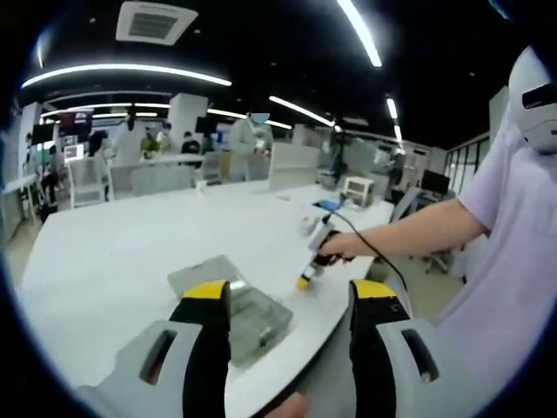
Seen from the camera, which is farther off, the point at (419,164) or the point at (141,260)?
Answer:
the point at (419,164)
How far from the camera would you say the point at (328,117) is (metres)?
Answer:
5.34 meters
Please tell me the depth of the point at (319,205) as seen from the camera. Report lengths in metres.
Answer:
1.22 meters
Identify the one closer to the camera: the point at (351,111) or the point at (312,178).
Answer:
the point at (312,178)
